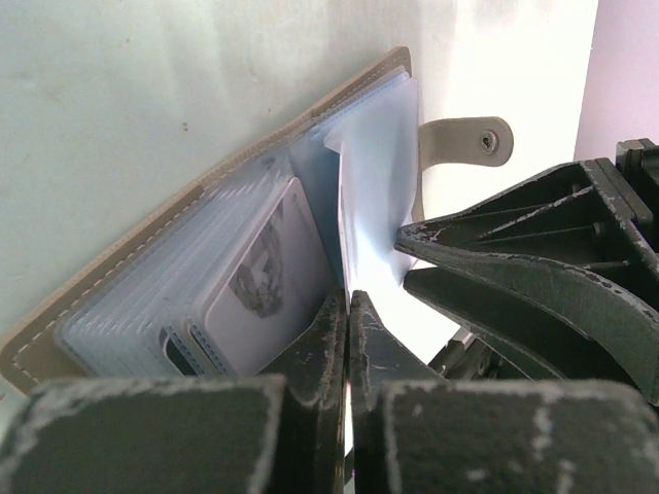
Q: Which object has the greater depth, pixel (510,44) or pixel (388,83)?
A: pixel (510,44)
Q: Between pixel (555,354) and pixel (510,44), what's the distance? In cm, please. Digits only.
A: 20.8
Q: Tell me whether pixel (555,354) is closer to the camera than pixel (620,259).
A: No
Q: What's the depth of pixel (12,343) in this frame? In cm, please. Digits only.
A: 8.6
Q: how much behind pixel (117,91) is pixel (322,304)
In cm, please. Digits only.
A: 3.6
